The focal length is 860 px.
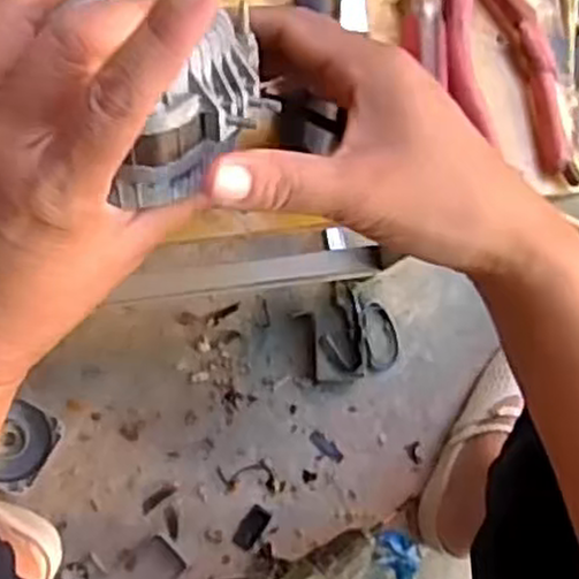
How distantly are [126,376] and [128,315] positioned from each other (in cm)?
6.2

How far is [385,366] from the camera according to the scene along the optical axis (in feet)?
2.92

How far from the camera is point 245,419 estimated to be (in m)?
0.87

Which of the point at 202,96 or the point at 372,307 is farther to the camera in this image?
the point at 372,307

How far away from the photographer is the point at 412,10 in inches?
17.64

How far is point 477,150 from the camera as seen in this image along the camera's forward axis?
1.050 ft

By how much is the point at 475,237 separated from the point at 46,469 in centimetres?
63.9

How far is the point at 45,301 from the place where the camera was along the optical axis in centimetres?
29.5

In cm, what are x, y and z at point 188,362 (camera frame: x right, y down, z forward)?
(-10.3, 7.3, 86.5)

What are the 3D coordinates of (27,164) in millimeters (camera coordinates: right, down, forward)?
(-81, -39, 263)

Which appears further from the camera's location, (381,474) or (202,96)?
(381,474)

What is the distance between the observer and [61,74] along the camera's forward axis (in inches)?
10.12

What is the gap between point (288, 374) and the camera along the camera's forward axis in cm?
87.4

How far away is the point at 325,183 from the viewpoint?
0.30m

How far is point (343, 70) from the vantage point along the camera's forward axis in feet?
1.06

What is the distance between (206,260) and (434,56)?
474 mm

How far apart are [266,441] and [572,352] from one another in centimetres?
57.1

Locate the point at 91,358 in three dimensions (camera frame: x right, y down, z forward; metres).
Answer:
(-0.199, 0.070, 0.859)

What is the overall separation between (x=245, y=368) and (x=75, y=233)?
59.8 cm

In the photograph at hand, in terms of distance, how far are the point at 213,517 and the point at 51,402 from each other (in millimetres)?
197

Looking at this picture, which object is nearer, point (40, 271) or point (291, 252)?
point (40, 271)
